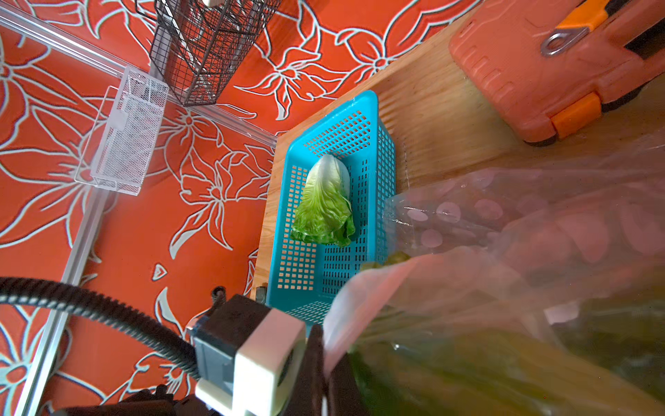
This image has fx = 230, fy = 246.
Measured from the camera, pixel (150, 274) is 64 cm away.
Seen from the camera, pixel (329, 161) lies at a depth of 48 cm.
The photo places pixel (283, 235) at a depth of 50 cm.
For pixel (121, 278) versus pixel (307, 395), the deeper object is pixel (121, 278).
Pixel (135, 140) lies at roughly 54 cm from the camera.
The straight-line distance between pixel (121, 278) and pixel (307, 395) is 76 cm.
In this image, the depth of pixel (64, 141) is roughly 56 cm.
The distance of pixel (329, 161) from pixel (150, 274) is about 58 cm.
